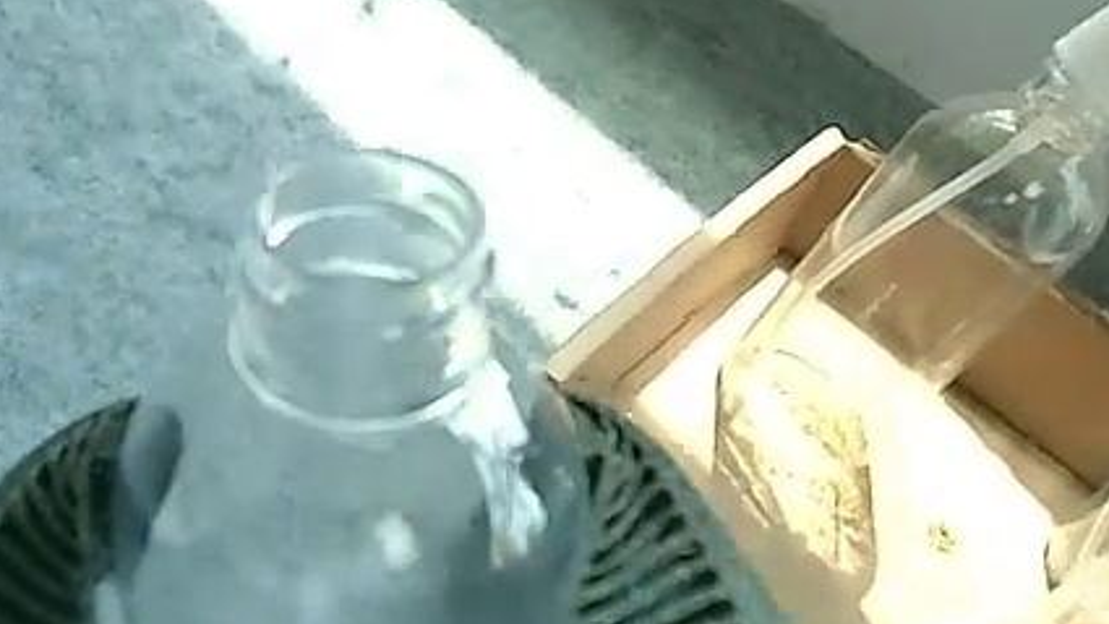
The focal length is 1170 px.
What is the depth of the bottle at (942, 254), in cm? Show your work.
True size ~ 12.8 cm
Endpoints: (760, 548), (1089, 18)
Size in the image = sqrt((1089 - 760)**2 + (548 - 18)**2) = 624 px
Depth = focal length * true size / size in the image = 1170 * 12.8 / 624 = 24.0 cm
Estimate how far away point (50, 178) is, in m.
0.275
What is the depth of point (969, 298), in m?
0.242
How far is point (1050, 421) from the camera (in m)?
0.308
